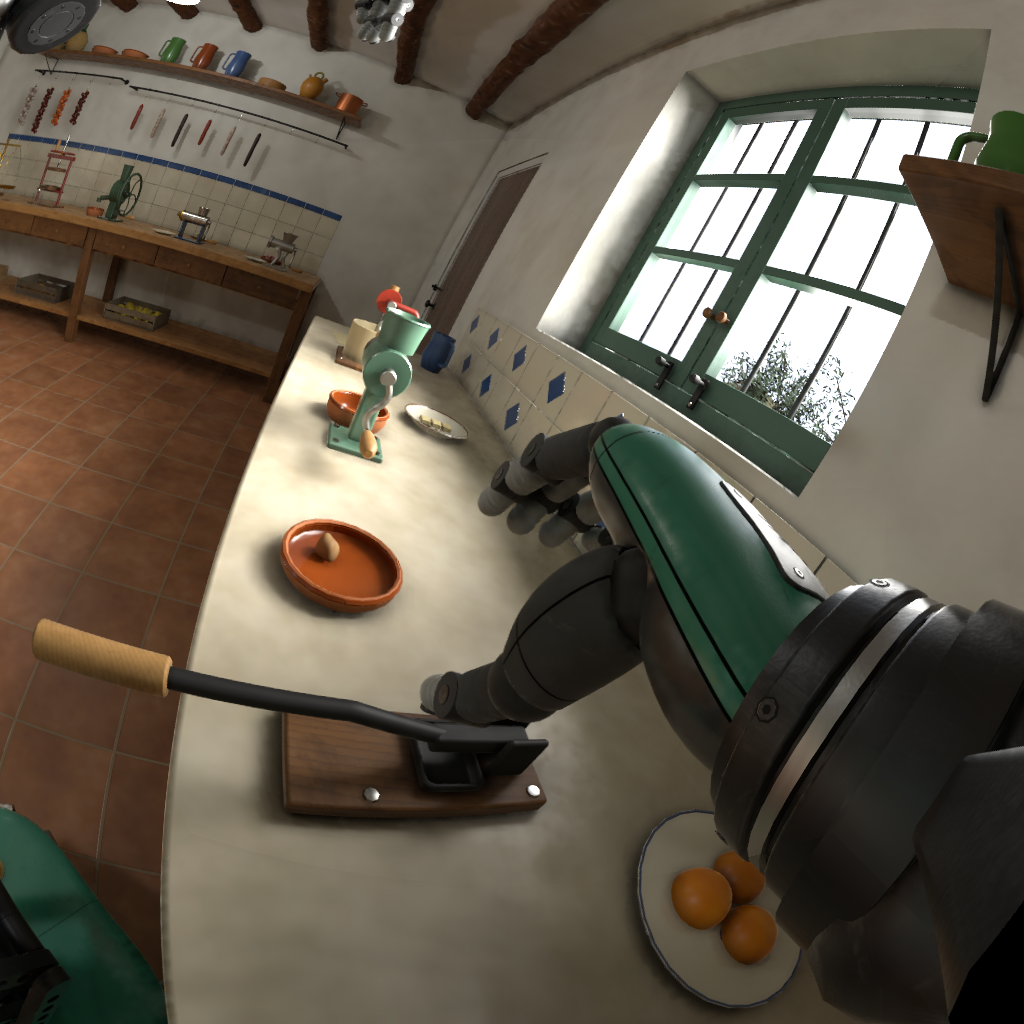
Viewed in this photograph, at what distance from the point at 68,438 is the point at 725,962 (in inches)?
105.26

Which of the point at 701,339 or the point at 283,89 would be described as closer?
the point at 701,339

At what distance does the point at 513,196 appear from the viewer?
2174 mm

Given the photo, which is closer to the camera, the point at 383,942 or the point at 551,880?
the point at 383,942

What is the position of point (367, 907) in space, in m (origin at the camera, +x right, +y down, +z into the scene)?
(-0.100, 0.273, 0.237)

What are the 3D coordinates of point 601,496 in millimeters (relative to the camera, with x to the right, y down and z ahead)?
(23, -4, 120)

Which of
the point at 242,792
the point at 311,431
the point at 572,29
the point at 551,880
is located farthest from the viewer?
the point at 572,29

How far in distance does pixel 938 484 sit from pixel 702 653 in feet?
1.893

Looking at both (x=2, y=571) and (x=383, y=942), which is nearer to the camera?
(x=383, y=942)

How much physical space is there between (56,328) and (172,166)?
4.750 ft

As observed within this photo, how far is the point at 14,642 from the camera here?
30.03 inches

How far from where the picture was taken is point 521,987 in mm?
219

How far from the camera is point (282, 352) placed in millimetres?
2739

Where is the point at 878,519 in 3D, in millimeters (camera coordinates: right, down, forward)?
(454, 9, 466)

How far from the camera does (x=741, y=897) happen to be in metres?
0.334

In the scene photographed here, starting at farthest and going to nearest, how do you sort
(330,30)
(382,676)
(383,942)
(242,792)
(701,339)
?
1. (330,30)
2. (701,339)
3. (382,676)
4. (242,792)
5. (383,942)

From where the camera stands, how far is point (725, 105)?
107.5 cm

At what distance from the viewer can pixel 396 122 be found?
2.574m

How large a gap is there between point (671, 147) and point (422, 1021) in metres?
1.916

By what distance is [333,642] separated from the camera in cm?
44.7

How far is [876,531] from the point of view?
0.466 metres

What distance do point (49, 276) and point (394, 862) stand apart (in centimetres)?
434.2

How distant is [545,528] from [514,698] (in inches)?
4.49
